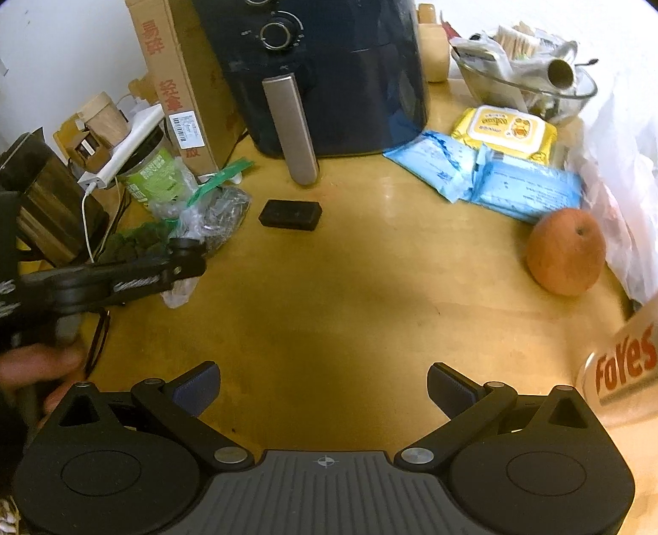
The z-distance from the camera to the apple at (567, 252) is 0.205m.
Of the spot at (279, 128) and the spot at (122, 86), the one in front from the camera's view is the spot at (279, 128).
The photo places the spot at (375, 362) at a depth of 0.256m.
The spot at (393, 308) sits 0.279m from the camera.
